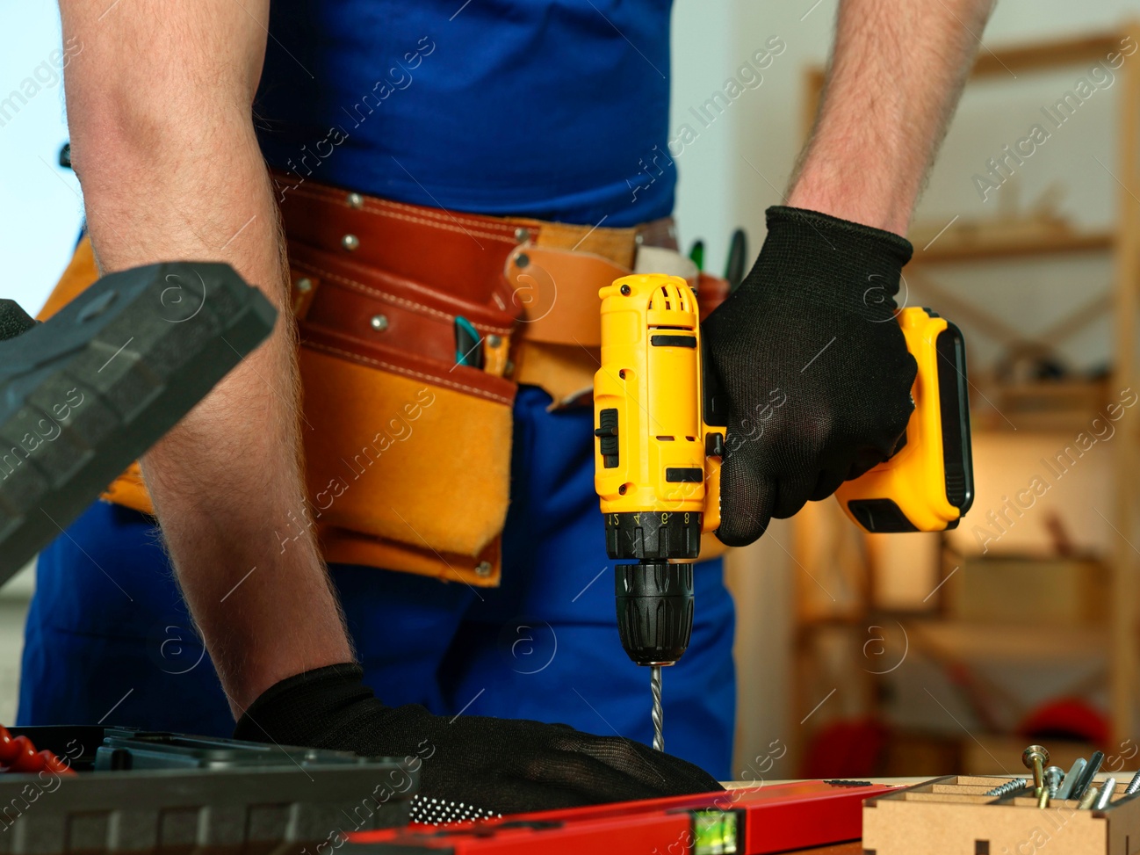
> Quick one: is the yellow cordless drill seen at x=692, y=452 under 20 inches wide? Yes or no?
Yes.
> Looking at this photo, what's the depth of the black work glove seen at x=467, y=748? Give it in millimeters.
922 millimeters.
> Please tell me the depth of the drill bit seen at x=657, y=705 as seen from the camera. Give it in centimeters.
110.4 centimeters.
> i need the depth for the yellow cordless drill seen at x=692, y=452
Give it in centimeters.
109.6 centimeters.
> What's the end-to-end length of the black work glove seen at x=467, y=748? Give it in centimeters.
21.1 centimeters.
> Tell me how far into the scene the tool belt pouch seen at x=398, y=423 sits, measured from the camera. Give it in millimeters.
1189 millimeters.
